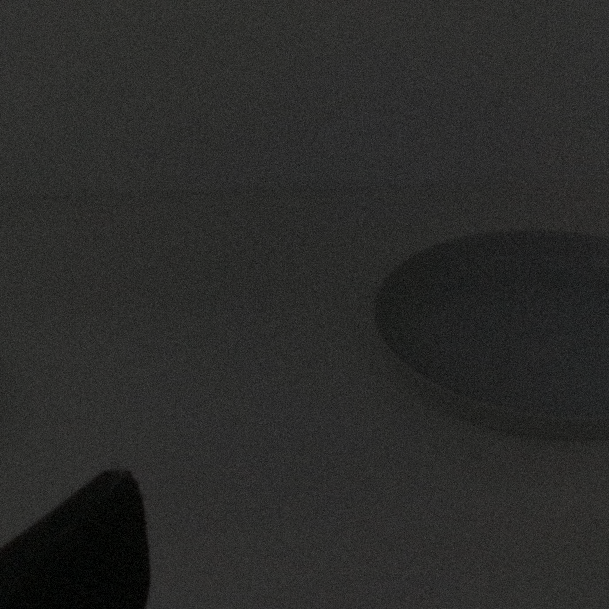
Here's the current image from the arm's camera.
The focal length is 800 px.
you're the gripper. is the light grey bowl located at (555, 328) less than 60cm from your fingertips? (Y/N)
Y
